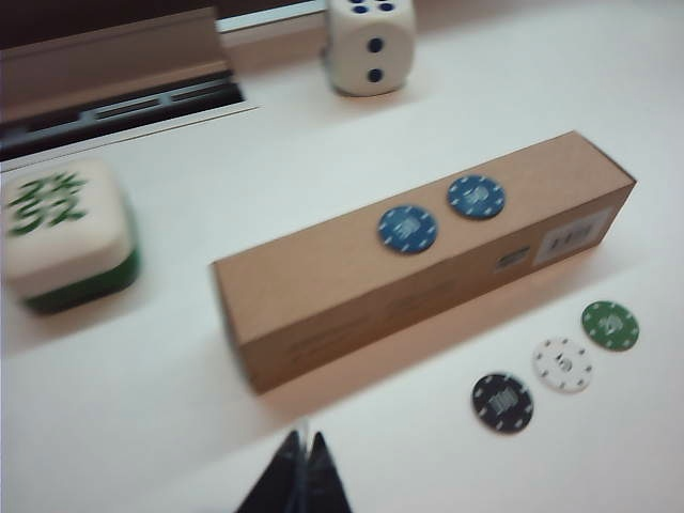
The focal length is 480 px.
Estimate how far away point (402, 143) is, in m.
0.469
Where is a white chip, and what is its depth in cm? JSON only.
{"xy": [563, 364], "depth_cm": 33.2}
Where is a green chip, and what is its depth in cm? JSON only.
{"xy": [609, 326], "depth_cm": 34.9}
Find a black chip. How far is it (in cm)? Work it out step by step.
Location: (502, 402)
Edges: (482, 422), (522, 383)
Span in the image = √((522 - 482)² + (422 - 383)²) = 56 px
Physical span ≈ 3.9 cm
Distance from the camera = focal length × physical span / span in the image = 480 × 3.9 / 56 = 33.4 cm
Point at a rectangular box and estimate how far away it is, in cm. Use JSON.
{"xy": [428, 262], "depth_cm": 30.4}
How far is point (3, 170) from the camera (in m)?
0.456
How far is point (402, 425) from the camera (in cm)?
31.1
